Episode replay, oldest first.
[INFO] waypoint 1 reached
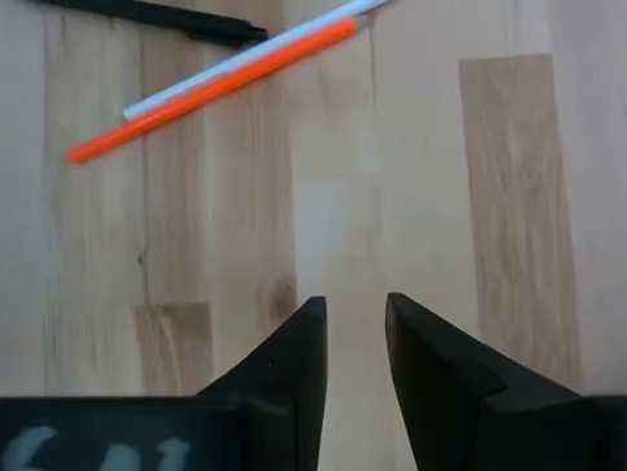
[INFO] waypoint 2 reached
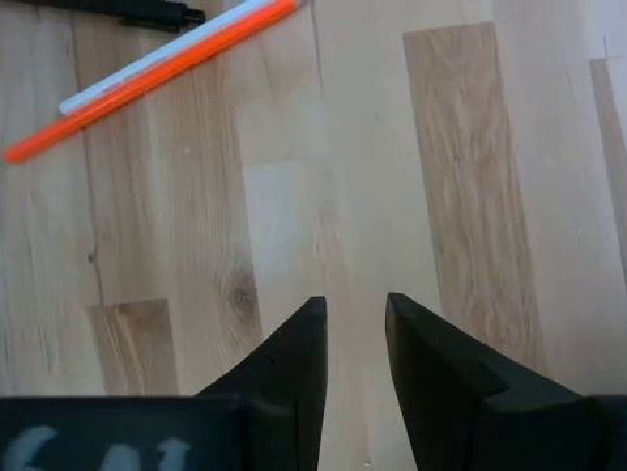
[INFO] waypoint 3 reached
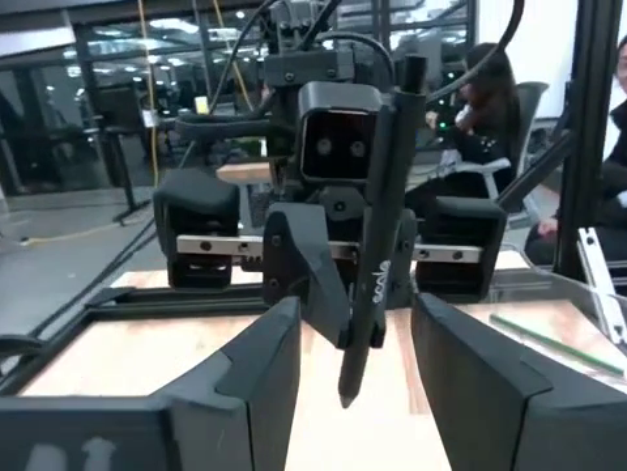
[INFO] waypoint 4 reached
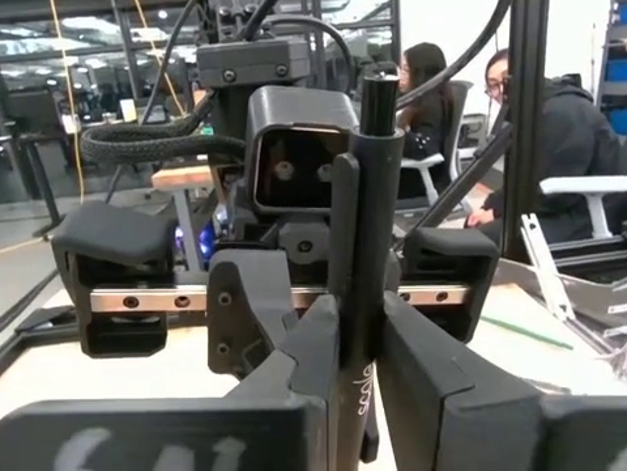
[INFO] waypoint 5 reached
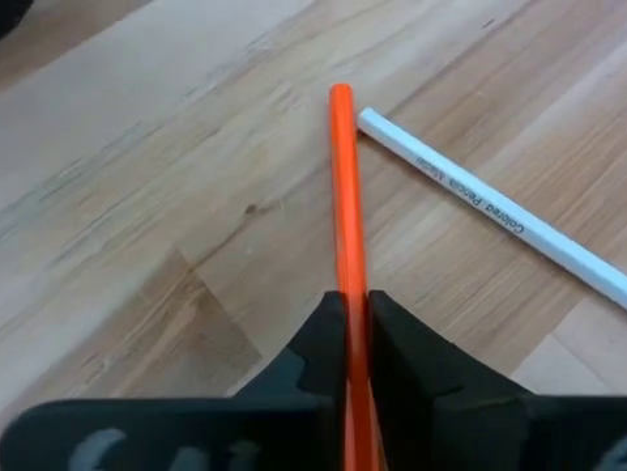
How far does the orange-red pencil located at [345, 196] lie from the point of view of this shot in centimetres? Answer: 11.7 centimetres
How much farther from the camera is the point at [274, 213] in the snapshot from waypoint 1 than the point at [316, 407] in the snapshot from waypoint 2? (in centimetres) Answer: 13.6 centimetres
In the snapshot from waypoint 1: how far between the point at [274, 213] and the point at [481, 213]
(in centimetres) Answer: 10.2 centimetres
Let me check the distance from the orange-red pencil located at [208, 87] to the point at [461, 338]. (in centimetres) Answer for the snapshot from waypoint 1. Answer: 18.8 centimetres
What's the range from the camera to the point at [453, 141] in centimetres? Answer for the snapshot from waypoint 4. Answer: 186.3 centimetres
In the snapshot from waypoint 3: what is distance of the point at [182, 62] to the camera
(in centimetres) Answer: 430.0 centimetres
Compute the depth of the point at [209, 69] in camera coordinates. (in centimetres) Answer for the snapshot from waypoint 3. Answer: 431.6 centimetres
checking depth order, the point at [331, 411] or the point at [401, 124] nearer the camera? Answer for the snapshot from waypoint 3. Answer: The point at [401, 124]
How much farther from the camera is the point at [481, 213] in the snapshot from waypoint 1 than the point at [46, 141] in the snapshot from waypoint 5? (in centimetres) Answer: 7.1 centimetres
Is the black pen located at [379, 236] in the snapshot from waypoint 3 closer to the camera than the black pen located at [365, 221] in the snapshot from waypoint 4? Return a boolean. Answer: False
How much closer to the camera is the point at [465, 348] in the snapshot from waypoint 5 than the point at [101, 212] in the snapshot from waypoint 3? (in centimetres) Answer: 463.6 centimetres
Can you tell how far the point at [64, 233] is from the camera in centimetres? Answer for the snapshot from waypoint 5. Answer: 12.4 centimetres
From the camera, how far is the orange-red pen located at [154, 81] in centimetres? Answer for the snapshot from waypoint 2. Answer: 21.0 centimetres
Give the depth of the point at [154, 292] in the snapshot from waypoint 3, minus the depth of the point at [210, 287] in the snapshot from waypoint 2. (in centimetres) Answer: 51.6 centimetres
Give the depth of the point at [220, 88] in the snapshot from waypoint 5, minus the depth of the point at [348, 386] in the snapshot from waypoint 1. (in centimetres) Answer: -6.6 centimetres
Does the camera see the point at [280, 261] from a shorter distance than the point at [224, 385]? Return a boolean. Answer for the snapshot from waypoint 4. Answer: True
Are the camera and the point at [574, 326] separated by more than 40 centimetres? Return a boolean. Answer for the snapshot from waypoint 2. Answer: False
